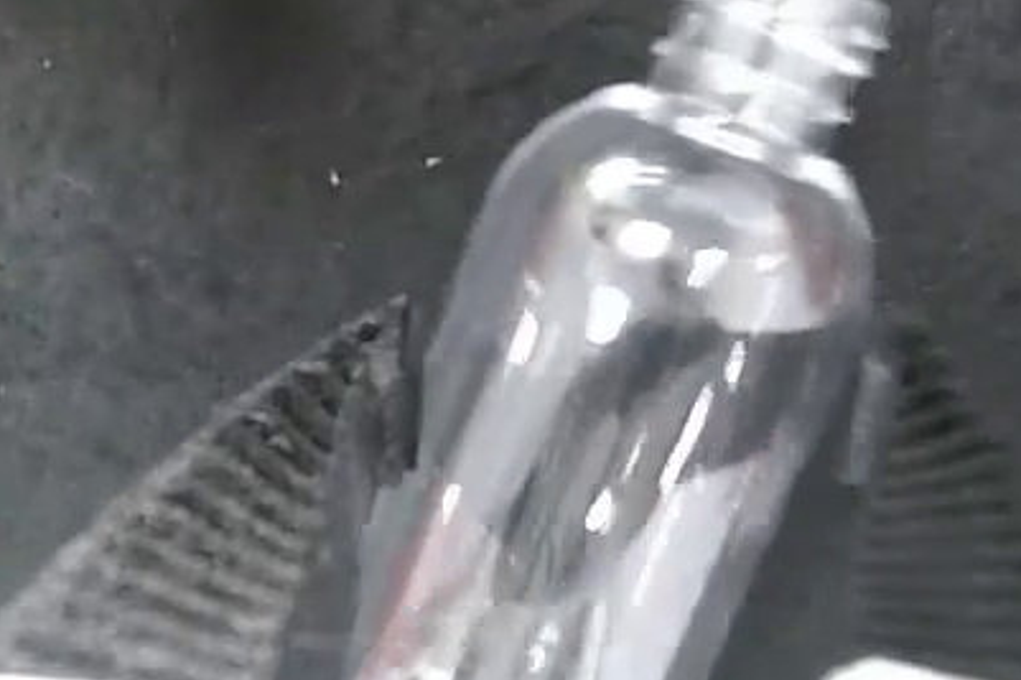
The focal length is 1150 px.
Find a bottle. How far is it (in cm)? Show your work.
Pixel: (645, 350)
Edge pixels: (434, 341), (798, 473)
Span in pixels = √((798 - 434)² + (473 - 341)²) = 387 px
Actual span ≈ 4.3 cm
Depth = focal length × actual span / span in pixels = 1150 × 4.3 / 387 = 12.8 cm
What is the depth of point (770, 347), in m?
0.119
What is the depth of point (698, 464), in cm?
12.1
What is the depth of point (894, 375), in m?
0.115
